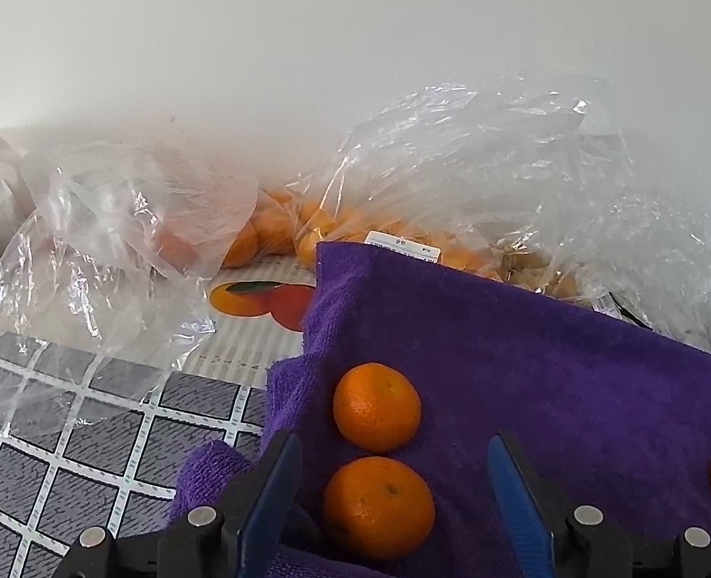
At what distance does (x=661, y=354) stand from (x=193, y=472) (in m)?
0.319

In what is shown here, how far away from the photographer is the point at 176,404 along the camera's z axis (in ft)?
0.559

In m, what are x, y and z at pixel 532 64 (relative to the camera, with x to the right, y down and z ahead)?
(0.157, -0.218, 0.301)

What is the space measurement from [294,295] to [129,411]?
14.3cm

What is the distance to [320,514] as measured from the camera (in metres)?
0.121

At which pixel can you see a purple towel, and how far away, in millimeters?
(530, 367), 236 millimeters

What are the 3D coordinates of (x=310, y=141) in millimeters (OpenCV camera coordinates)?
(-44, -140, 355)

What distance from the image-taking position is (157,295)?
20.0 centimetres

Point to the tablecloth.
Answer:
(17, 470)

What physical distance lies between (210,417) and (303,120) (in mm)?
282

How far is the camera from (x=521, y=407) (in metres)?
0.204

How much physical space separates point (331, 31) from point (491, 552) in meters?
0.394

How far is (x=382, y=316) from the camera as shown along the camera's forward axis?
23.0 centimetres

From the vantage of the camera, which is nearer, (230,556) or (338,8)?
(230,556)

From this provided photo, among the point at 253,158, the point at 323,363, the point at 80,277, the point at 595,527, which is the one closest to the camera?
the point at 595,527

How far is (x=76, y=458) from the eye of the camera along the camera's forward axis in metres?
0.136

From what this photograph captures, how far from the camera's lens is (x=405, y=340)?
0.231 m

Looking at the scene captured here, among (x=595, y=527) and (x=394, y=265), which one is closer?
(x=595, y=527)

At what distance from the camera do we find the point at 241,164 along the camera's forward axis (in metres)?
0.367
